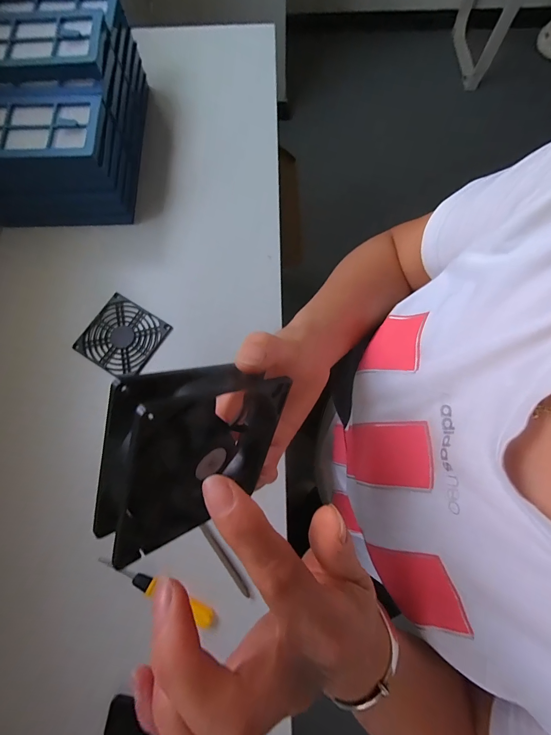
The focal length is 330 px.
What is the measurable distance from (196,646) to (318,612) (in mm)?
49

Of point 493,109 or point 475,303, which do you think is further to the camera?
point 493,109

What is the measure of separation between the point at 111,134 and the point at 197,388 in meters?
0.420

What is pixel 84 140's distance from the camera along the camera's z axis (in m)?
0.365

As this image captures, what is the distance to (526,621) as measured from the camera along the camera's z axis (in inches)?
7.36

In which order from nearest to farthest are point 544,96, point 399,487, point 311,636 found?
point 311,636 → point 399,487 → point 544,96

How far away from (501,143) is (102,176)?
1.848 metres

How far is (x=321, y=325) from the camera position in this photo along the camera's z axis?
283 mm

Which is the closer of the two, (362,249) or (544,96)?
(362,249)

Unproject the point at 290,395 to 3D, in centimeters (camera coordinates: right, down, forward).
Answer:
(1.2, 2.2, 26.7)

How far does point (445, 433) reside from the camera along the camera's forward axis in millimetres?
244

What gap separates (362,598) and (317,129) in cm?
178.8

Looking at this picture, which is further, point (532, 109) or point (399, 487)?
point (532, 109)

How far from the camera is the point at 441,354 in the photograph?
0.811 feet

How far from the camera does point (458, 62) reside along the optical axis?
1509mm

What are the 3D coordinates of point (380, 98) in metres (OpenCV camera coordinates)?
(0.481, -1.230, 1.527)

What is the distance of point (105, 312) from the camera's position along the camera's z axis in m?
0.433

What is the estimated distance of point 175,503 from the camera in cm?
17.9

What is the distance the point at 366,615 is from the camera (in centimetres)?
15.6

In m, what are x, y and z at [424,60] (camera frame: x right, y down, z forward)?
(0.679, -1.394, 1.515)

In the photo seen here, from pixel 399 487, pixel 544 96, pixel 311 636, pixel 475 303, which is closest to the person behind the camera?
pixel 311 636

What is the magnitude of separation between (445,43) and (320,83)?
627 mm

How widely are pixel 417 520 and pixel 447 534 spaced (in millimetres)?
25
